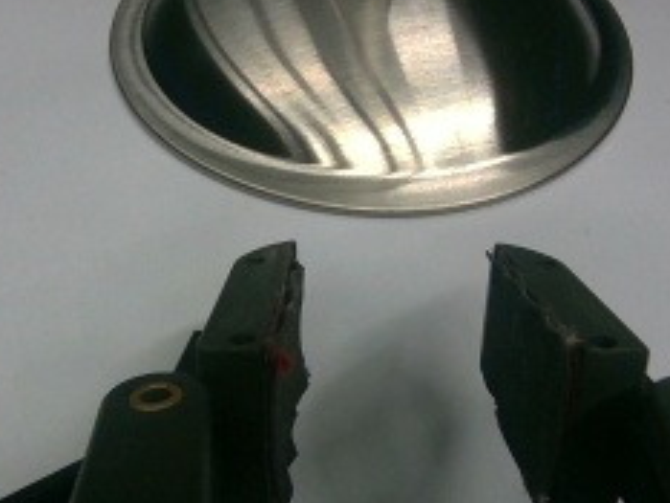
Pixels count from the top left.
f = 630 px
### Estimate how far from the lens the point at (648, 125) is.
6.4 inches

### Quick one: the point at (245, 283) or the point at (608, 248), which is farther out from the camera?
the point at (608, 248)

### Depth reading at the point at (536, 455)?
2.9 inches

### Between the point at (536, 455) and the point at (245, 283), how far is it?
1.7 inches

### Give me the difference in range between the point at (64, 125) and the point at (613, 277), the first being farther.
1.0 inches

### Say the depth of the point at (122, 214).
5.6 inches

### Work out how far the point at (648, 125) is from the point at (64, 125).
5.9 inches

